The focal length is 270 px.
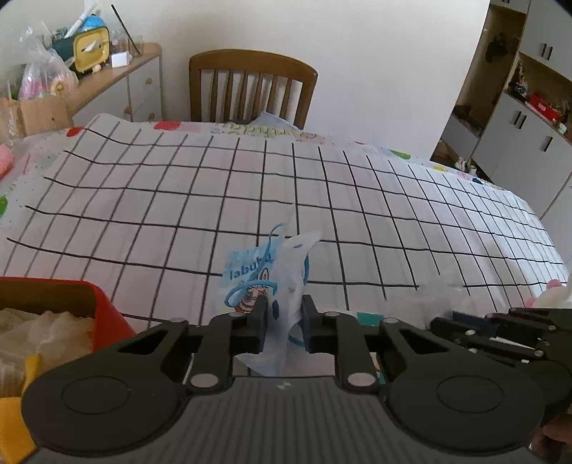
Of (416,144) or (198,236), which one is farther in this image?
(416,144)

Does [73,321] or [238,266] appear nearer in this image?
[73,321]

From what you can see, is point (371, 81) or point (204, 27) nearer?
point (204, 27)

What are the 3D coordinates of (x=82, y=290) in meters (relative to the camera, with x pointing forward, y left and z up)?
(0.119, 0.114, -0.030)

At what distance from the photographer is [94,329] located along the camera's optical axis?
0.336 ft

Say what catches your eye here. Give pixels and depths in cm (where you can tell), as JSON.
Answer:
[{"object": "small blue cartoon-print pouch", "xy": [250, 275]}, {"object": "checked tablecloth", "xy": [322, 200], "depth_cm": 29.1}, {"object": "clear bag", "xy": [422, 296]}, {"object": "wooden chair", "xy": [253, 62], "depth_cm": 74.5}, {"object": "red box", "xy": [100, 303], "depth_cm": 11.3}]

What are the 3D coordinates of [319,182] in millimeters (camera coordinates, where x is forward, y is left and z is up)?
(312, -42, 66)

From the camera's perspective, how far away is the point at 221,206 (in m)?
0.262

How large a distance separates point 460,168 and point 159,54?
8.248 ft

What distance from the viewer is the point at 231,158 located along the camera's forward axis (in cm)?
31.7

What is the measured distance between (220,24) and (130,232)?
2.882 feet

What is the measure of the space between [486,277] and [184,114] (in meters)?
1.091

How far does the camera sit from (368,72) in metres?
0.859

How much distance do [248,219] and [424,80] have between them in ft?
3.560

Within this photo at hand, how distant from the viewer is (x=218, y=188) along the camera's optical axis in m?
0.278

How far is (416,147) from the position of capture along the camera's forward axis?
1.127 metres

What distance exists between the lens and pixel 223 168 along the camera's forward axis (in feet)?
0.989

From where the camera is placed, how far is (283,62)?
2.386 feet
